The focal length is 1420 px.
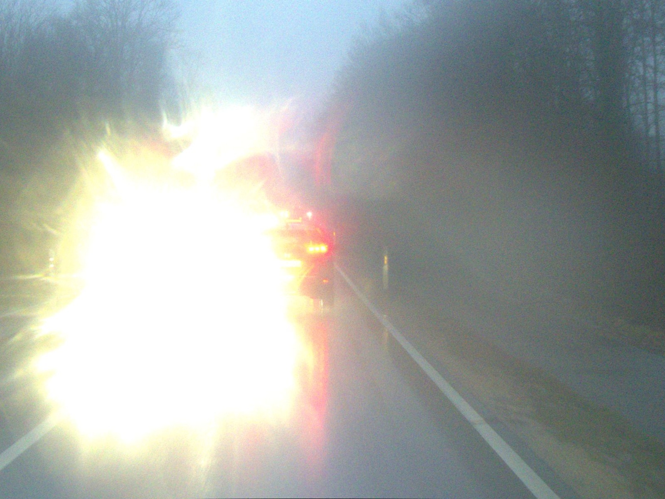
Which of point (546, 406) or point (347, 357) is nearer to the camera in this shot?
point (546, 406)

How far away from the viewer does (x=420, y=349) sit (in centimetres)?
1781

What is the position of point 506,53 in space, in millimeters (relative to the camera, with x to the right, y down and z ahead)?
(4752, -5295, 38881)

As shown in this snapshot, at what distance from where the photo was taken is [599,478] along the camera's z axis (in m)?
8.95

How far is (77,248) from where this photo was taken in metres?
34.9

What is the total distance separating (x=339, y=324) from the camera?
82.1 ft

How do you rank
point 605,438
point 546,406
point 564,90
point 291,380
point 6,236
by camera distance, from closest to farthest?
1. point 605,438
2. point 546,406
3. point 291,380
4. point 564,90
5. point 6,236

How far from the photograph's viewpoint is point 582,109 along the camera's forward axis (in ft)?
124

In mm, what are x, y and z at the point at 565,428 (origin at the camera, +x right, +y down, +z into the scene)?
(1811, 1386, 11117)

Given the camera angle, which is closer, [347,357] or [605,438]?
[605,438]

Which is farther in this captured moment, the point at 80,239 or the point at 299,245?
the point at 80,239

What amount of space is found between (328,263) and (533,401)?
12.1 metres

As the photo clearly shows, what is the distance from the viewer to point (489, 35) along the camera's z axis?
38737 mm

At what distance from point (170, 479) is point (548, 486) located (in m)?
2.27

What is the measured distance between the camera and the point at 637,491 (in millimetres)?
8499

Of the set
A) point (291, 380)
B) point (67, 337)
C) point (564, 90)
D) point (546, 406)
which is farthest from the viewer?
point (564, 90)

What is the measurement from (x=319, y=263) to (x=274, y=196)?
1411mm

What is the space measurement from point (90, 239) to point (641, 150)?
47.3 ft

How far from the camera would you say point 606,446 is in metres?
10.5

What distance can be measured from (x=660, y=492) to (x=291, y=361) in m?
16.8

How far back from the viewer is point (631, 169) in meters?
37.4

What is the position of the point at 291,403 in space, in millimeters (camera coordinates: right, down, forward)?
(-711, 2688, 24950)

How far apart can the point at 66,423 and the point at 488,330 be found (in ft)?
36.0
